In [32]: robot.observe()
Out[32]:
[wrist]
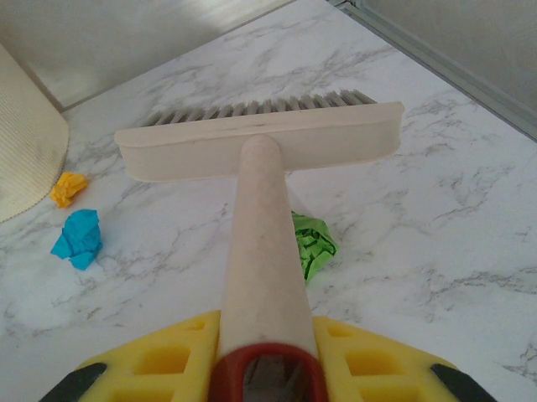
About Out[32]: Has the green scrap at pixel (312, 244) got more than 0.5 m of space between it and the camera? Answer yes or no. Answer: No.
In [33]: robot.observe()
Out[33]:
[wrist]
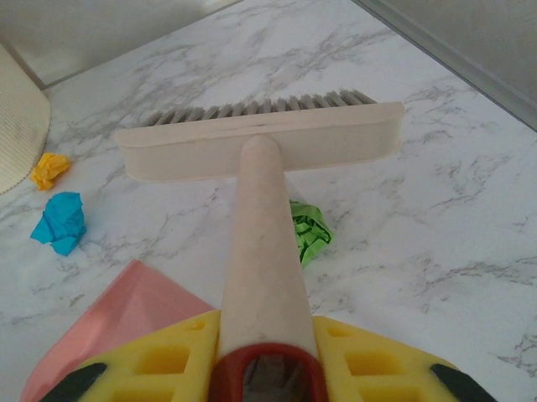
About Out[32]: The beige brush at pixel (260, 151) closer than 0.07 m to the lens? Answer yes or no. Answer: No.
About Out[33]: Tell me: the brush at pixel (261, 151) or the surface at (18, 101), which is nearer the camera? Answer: The brush at pixel (261, 151).
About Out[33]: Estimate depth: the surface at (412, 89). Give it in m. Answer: 0.334 m.
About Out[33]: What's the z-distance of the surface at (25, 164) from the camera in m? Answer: 0.394 m.
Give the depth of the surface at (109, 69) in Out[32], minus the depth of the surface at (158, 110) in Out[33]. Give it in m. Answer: 0.126 m.
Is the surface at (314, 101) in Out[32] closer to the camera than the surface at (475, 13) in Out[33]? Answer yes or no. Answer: Yes.
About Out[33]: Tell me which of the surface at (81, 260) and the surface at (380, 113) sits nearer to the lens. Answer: The surface at (380, 113).
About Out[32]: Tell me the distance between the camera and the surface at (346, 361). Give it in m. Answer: 0.068 m.
